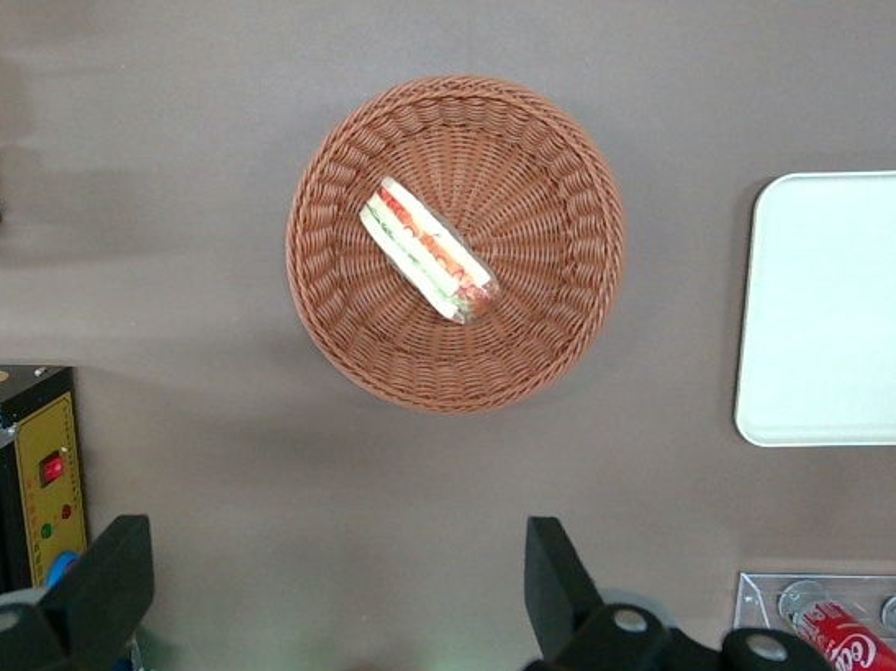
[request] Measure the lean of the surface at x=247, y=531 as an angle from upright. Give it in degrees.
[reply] 90 degrees
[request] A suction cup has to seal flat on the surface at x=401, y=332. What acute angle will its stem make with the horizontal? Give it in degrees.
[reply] 84 degrees
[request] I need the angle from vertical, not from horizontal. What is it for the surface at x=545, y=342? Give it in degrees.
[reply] 41 degrees
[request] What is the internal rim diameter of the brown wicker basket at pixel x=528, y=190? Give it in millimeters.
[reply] 275 mm
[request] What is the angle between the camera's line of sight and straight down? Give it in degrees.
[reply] 13 degrees
